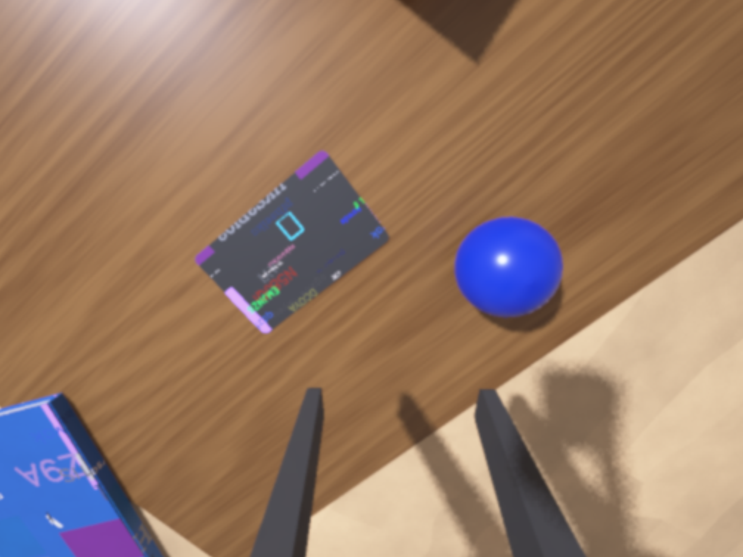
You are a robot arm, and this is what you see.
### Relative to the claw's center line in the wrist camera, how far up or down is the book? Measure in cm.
13.0 cm down

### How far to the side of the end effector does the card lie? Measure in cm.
5.0 cm to the left

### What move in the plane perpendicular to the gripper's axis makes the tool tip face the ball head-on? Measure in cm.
4.4 cm to the right; 3.6 cm up

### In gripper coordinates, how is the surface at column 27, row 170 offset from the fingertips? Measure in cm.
17.2 cm to the left; 6.4 cm up; 7.6 cm forward

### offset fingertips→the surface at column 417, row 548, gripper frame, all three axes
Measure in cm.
2.6 cm to the right; 18.3 cm down; 2.7 cm forward

